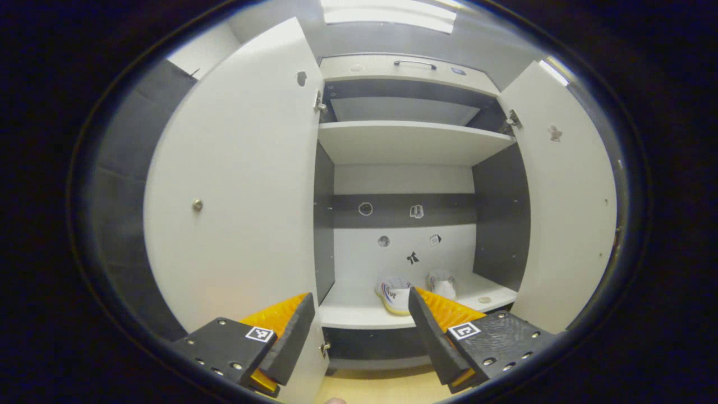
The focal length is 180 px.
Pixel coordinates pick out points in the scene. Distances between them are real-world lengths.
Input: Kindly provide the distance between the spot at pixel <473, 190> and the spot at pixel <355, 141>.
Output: 46.2 centimeters.
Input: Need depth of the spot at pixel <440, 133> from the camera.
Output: 34.9 centimeters.
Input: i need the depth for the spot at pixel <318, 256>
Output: 40.3 centimeters.
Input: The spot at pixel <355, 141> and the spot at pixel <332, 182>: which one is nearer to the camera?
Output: The spot at pixel <355, 141>.
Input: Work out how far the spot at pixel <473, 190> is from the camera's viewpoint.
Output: 55.6 centimeters.
